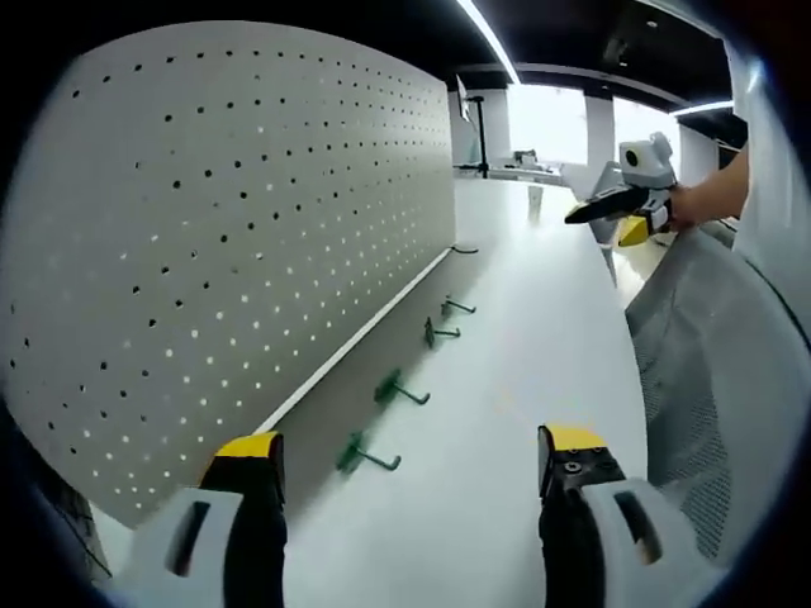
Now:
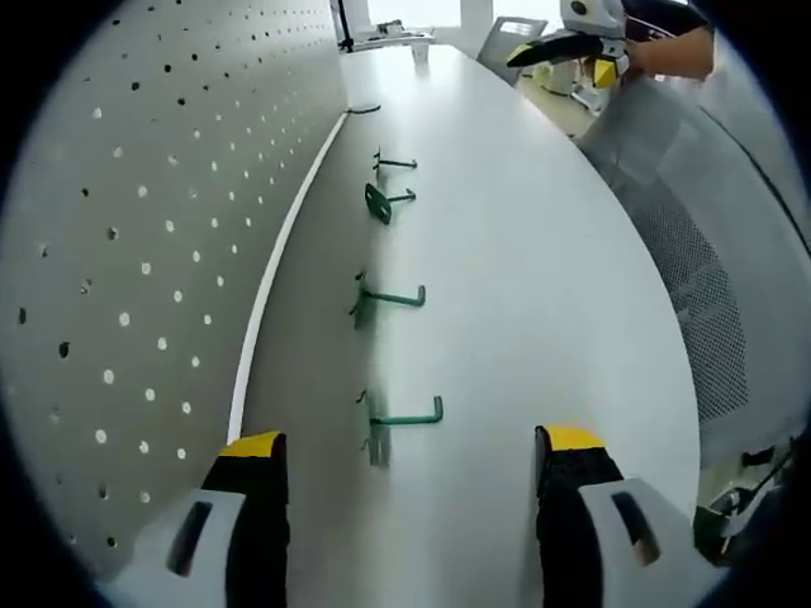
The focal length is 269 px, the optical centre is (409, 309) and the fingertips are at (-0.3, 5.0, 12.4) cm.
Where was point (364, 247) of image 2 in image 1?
[407, 357]
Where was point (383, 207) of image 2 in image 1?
[430, 336]
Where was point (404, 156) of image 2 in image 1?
[469, 301]
